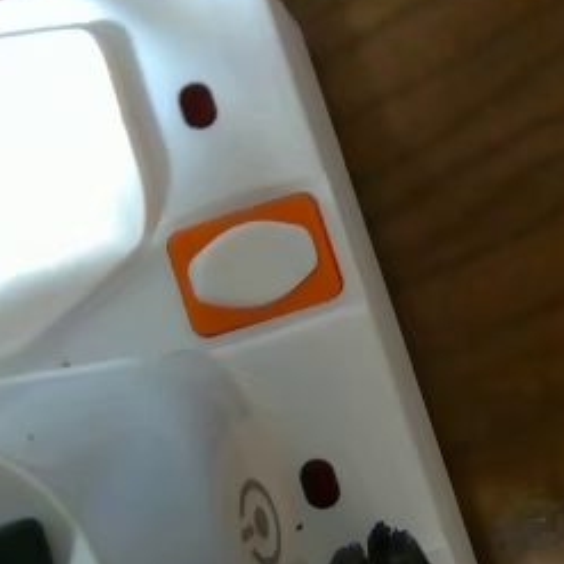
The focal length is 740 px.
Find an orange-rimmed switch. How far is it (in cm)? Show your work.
Location: (256, 270)
Endpoints: (181, 289), (327, 241)
Size in the image = sqrt((327 - 181)**2 + (289 - 241)**2) = 154 px
True size ~ 2.1 cm
Depth = focal length * true size / size in the image = 740 * 2.1 / 154 = 10.1 cm
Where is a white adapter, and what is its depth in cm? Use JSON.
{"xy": [113, 224], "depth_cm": 10.2}
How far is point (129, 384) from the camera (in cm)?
7.9
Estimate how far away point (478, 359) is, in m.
0.118
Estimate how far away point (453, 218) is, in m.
0.118
